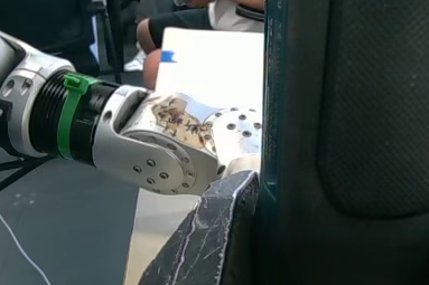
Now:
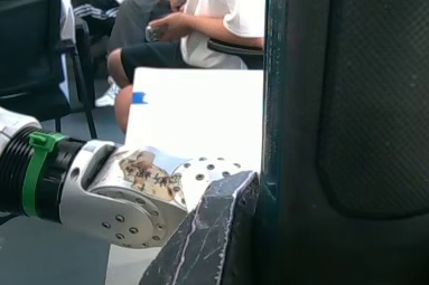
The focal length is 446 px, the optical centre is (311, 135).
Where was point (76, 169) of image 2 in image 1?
[109, 112]
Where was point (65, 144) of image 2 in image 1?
[98, 88]
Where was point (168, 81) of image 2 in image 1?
[197, 42]
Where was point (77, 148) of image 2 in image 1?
[110, 91]
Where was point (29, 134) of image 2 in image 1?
[64, 76]
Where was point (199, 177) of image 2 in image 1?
[231, 126]
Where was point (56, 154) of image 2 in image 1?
[89, 97]
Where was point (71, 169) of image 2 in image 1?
[103, 112]
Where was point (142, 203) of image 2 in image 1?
[173, 149]
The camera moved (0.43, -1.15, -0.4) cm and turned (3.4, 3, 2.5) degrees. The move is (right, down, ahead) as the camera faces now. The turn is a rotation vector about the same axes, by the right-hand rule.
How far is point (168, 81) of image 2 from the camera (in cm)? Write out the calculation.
Match in image 1: (197, 42)
Lens distortion: small
Corrected for the turn = (197, 42) rotated by (-3.4, -3, -2.5) degrees = (170, 74)
Disparity in y = 74 - 81 = -7 px, too small to triangulate
Estimated depth ~ 66.9 cm
